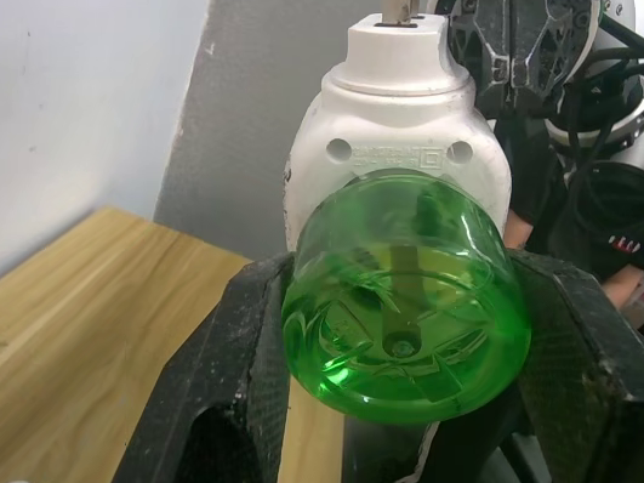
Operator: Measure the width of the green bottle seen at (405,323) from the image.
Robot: About 1.5 inches across.
